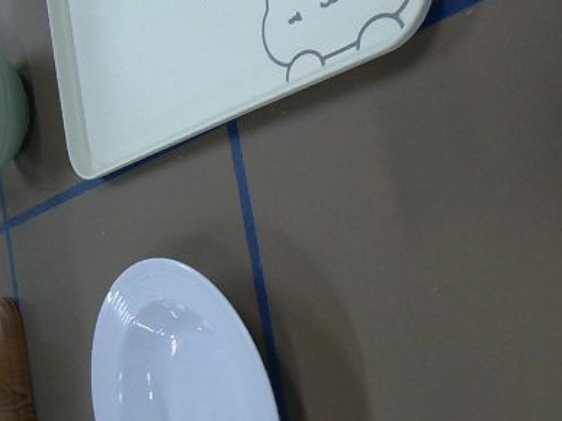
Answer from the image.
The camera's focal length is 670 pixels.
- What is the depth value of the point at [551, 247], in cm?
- 29.1 cm.
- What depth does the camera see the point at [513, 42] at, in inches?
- 11.8 in.
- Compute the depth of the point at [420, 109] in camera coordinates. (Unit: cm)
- 33.7 cm.
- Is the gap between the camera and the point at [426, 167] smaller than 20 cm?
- No.
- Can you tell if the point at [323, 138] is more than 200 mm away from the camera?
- Yes.
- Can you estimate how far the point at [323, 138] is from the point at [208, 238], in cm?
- 12.8 cm.
